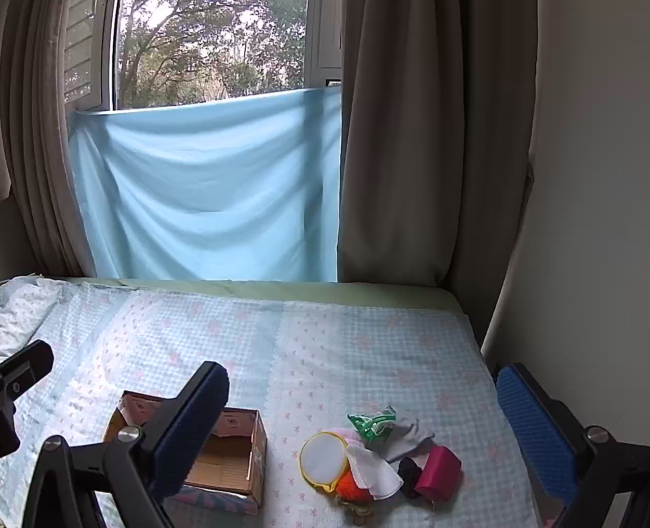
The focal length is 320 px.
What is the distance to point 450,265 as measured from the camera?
3.302ft

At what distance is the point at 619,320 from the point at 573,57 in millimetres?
636

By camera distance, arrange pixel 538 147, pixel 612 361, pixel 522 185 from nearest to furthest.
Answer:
pixel 612 361 < pixel 538 147 < pixel 522 185

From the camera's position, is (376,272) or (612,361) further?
(376,272)

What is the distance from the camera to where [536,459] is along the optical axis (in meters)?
0.068

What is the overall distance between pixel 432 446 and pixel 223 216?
106.8 cm

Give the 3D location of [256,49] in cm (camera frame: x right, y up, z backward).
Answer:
(-26.5, 76.5, -93.7)

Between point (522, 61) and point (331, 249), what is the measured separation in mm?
960

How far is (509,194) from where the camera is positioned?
0.813m

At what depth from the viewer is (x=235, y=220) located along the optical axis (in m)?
1.219

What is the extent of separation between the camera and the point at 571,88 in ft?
1.702

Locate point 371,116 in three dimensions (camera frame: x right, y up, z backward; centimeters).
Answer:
(11.9, 40.6, -80.0)

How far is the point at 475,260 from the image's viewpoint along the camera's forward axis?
0.950 m

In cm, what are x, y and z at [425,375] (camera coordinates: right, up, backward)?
(23.8, -26.9, -70.7)

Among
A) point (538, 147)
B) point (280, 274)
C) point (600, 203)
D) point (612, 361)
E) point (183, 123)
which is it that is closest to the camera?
point (612, 361)

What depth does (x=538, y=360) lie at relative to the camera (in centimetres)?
70.2

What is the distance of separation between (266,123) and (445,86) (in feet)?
2.026

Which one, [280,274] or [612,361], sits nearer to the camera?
[612,361]

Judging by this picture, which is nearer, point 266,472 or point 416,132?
point 266,472

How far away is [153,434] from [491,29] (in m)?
1.026

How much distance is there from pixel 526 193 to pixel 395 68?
0.522m

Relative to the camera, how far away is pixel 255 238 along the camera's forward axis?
125.5cm

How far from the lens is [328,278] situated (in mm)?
1313
